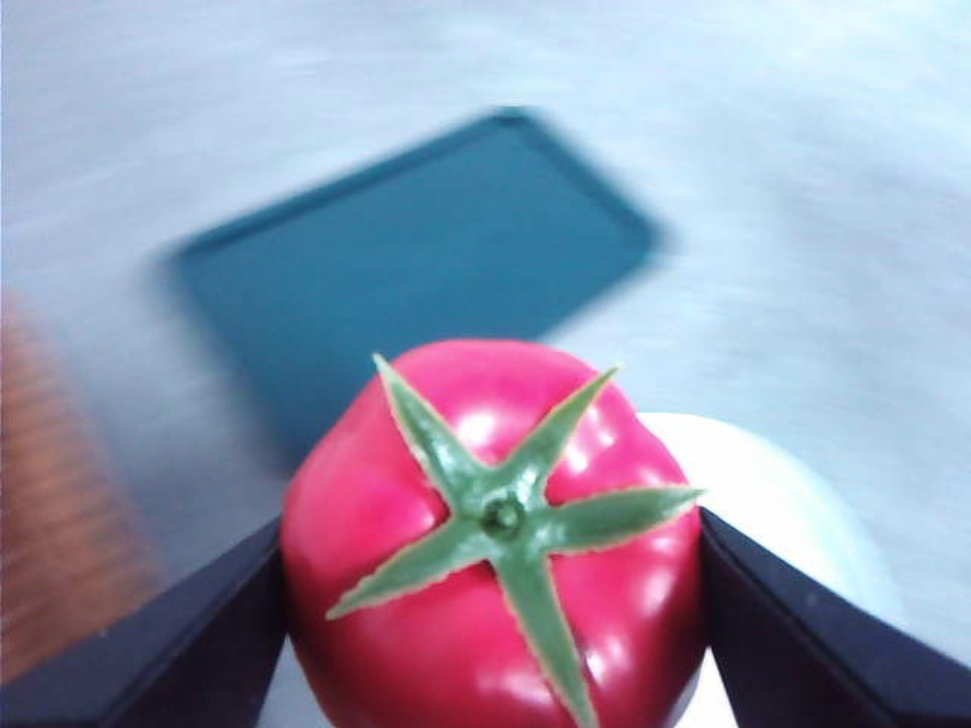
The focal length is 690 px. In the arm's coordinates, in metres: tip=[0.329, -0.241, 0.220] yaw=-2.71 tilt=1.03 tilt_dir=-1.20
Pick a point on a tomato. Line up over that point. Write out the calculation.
Tomato: pixel (493, 608)
Where the gripper would land: (502, 530)
Error right in the picture ≈ -0.002 m
Error up in the picture ≈ -0.019 m
Picture right, in the arm's axes = (cos(yaw), sin(yaw)) = (cos(-2.71), sin(-2.71)) = (-0.908, -0.418)
Picture up, in the arm's axes = (-sin(yaw), cos(yaw)) = (0.418, -0.908)
Move = error right × picture right + error up × picture up = -0.002 × (-0.908, -0.418) + (-0.019) × (0.418, -0.908) = (-0.006, 0.018) m
New position = tip + move = (0.329, -0.241) + (-0.006, 0.018) = (0.323, -0.223) m
Length of the move = √((-0.006)² + 0.018²) = 0.019 m
Lined up to begin with (within 0.02 m)? 0.019 < 0.02, so yes
